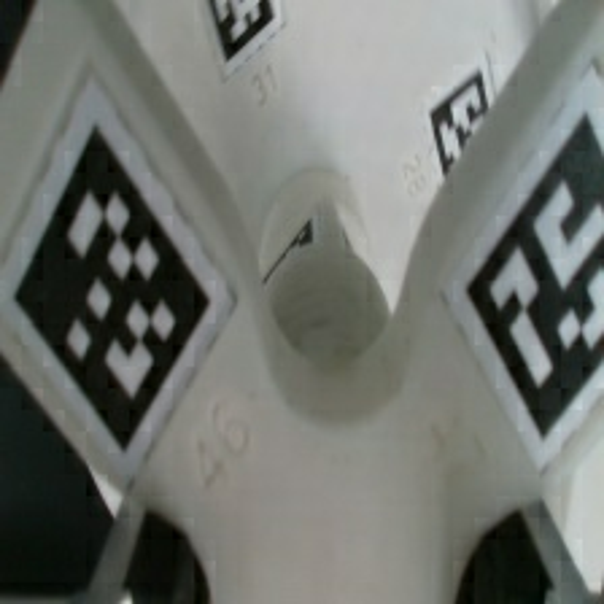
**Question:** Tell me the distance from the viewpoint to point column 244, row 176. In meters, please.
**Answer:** Maybe 0.168 meters.

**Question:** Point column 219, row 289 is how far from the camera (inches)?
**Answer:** Depth: 2.4 inches.

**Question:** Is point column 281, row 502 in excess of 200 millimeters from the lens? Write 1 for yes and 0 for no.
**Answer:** 0

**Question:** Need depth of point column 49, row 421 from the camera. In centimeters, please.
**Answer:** 18.8 centimeters or so.

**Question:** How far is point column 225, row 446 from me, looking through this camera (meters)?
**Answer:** It's roughly 0.067 meters from the lens.

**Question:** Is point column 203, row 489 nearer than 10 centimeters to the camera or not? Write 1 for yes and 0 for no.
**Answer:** 1

